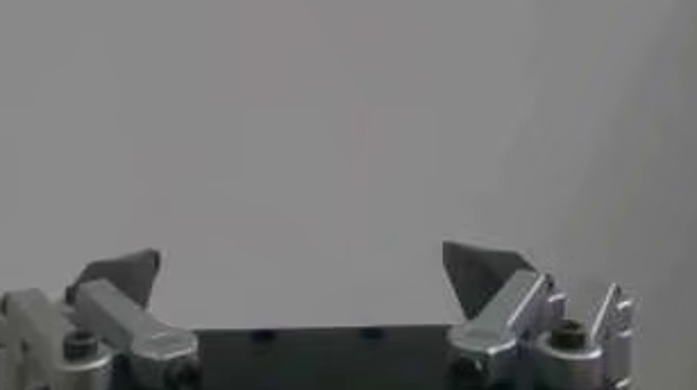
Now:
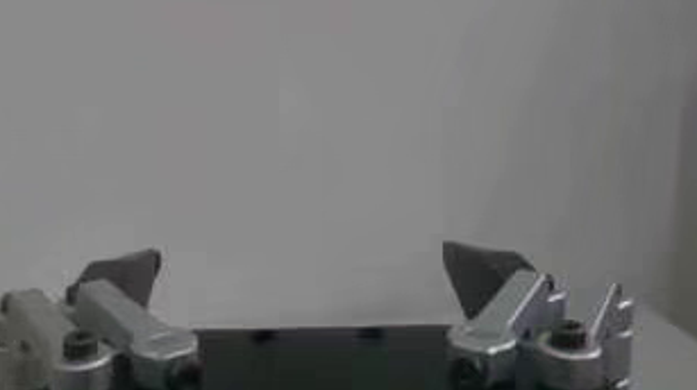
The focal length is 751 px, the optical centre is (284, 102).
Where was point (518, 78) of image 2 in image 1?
[553, 222]
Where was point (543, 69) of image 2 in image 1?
[580, 216]
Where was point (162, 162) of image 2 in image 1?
[170, 260]
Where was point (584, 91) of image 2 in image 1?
[622, 246]
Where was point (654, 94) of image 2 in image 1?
out of view
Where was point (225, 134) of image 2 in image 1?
[240, 240]
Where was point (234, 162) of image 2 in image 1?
[246, 270]
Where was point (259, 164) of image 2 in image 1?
[271, 277]
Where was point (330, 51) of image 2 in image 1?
[359, 168]
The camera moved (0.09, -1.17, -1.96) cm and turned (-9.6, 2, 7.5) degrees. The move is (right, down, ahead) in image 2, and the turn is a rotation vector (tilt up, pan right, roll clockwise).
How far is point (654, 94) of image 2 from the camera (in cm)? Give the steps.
Same point in image 1: out of view, so can't triangulate
Depth ~ 65.3 cm
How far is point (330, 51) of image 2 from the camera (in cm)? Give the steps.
Same point in image 1: (359, 168)
Lens distortion: small
Without the rotation = (359, 168) rotated by (9.6, -2, -7.5) degrees = (332, 34)
Shift in y = 34 - 51 = -17 px
Pixels from centre = 34 - 102 = -68 px
Depth = (focal length * move down - pixels from centre * move ahead) / shift = (751 * (-1.17) - (-68) * (-1.96)) / (-17) = (-878.67 - 133.28) / (-17) = -1011.95 / (-17) = 59.5 cm
